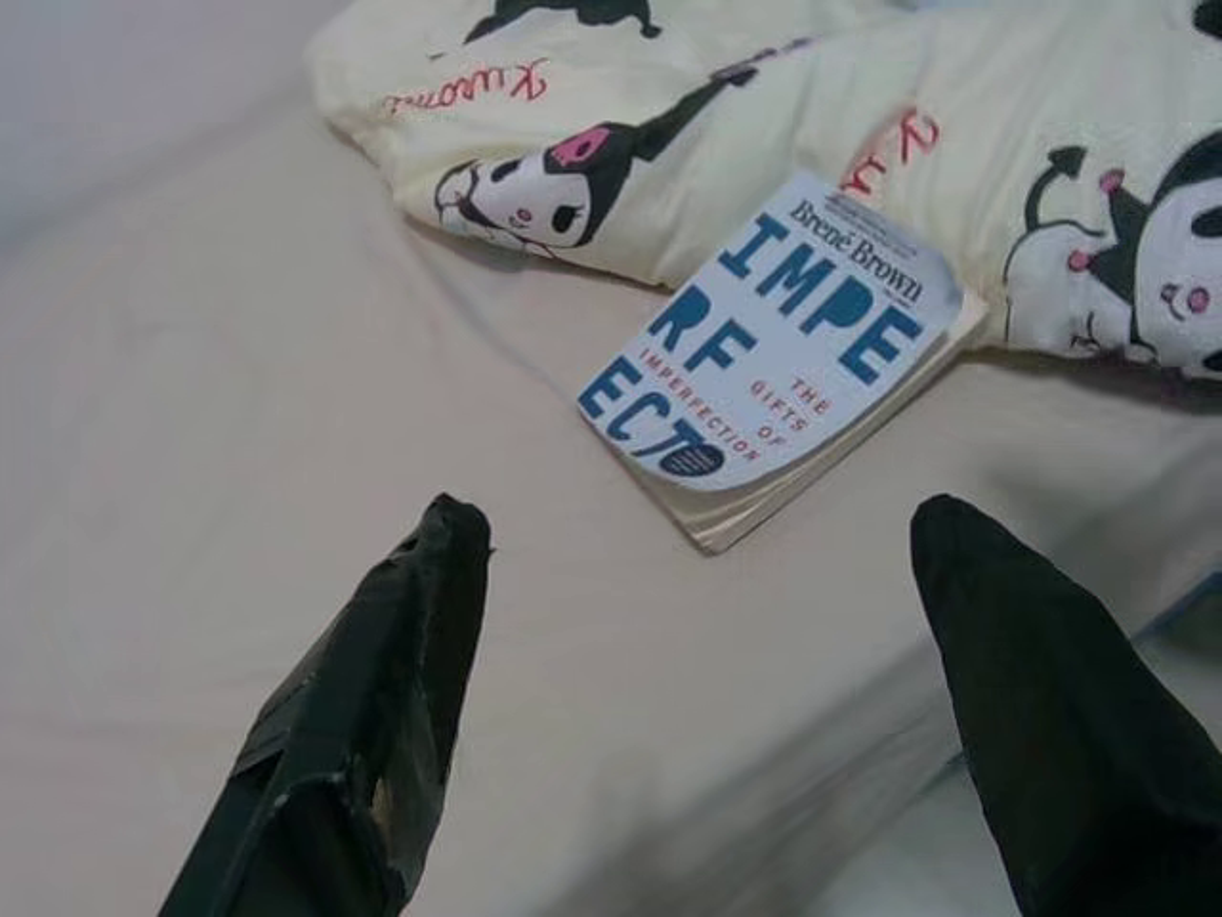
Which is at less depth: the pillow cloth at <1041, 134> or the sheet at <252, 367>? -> The pillow cloth.
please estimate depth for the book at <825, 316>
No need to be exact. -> 42 cm.
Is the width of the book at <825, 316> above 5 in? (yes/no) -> Yes.
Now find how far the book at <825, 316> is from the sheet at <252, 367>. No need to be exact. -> 41 cm.
